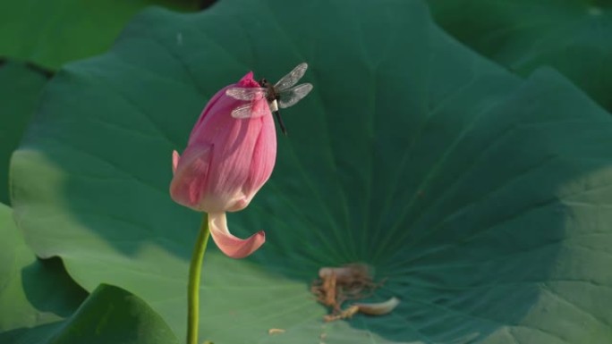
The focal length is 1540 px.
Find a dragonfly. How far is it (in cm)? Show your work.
Position in the image: (272, 95)
Endpoints: (232, 110), (309, 83)
Size in pixels = sqrt((309 - 232)^2 + (110 - 83)^2) = 82 px
Real size ≈ 6.4 cm
Distance = focal length * real size / size in pixels = 1540 * 6.4 / 82 = 120.2 cm
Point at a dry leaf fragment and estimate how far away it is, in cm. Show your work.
Position in the image: (378, 306)
Endpoints: (353, 306), (398, 304)
Size in pixels = sqrt((398 - 353)^2 + (306 - 304)^2) = 45 px
Real size ≈ 4.3 cm
Distance = focal length * real size / size in pixels = 1540 * 4.3 / 45 = 147.2 cm
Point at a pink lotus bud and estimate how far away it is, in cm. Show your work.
Position in the image: (225, 165)
Endpoints: (215, 242), (249, 72)
Size in pixels = sqrt((249 - 215)^2 + (242 - 72)^2) = 173 px
Real size ≈ 13.3 cm
Distance = focal length * real size / size in pixels = 1540 * 13.3 / 173 = 118.4 cm
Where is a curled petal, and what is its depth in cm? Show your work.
Position in the image: (232, 240)
Endpoints: (208, 223), (255, 250)
Size in pixels = sqrt((255 - 208)^2 + (250 - 223)^2) = 54 px
Real size ≈ 4.2 cm
Distance = focal length * real size / size in pixels = 1540 * 4.2 / 54 = 119.8 cm
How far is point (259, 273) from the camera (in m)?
1.515
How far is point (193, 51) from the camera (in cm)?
173.7
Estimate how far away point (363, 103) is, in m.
1.712
